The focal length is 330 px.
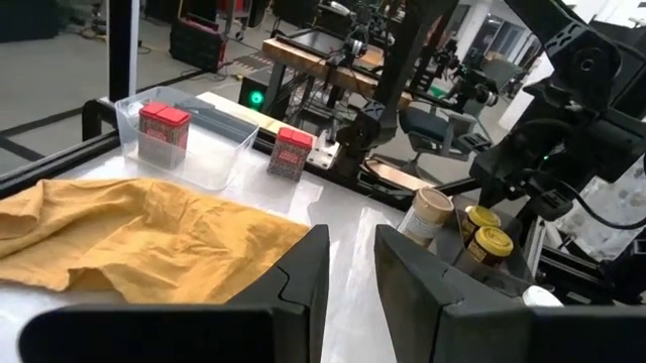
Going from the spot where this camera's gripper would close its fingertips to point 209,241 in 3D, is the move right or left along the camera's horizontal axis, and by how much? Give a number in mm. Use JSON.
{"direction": "left", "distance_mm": 155}

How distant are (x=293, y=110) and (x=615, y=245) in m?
2.461

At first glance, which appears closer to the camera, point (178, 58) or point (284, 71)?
point (284, 71)

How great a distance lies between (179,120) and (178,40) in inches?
132.18

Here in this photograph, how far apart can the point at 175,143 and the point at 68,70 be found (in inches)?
107.61

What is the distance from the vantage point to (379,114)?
1.928 feet

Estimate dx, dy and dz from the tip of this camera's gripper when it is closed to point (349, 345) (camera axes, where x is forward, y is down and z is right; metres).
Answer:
(0.267, 0.167, 0.018)

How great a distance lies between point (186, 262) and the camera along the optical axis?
38.7 centimetres

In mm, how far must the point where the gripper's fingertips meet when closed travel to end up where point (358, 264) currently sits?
398

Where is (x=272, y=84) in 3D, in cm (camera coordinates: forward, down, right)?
(170.6, -52.4, -27.7)

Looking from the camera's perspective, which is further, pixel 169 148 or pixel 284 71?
pixel 284 71

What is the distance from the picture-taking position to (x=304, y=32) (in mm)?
2052

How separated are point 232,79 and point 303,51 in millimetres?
2038

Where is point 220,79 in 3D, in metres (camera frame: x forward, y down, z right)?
(3.341, -1.080, -1.071)

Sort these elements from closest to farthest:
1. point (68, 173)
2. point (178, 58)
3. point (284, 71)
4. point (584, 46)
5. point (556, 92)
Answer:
point (584, 46), point (556, 92), point (68, 173), point (284, 71), point (178, 58)

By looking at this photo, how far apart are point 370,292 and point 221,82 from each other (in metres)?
3.250

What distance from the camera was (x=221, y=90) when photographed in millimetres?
3105

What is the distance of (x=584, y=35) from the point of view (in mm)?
376

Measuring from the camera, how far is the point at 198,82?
3.084 m

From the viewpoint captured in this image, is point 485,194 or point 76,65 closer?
point 485,194

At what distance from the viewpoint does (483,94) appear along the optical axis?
146.8 cm

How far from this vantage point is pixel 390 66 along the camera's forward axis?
0.566 m

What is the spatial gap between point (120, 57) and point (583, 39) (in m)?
2.428

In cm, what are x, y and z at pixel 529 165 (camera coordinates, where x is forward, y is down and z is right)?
(45.6, -2.6, 28.7)

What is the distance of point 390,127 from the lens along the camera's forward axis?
0.605m

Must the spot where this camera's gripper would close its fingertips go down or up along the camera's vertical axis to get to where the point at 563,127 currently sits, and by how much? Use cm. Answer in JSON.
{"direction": "up", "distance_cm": 9.1}

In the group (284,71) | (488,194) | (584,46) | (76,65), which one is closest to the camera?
(584,46)
